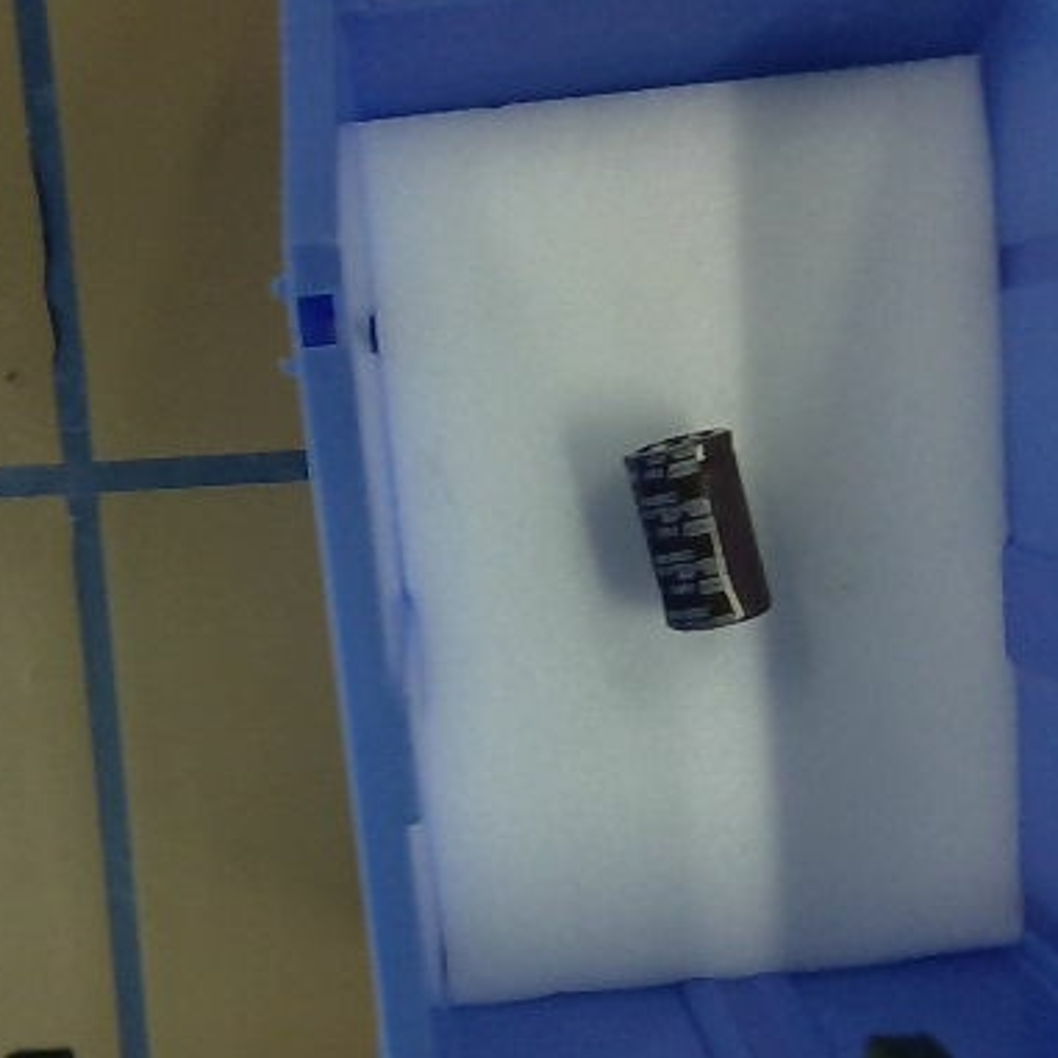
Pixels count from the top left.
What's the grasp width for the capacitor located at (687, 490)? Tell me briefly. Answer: 3.0 cm
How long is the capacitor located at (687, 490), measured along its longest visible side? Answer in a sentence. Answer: I'd say 5.6 cm.
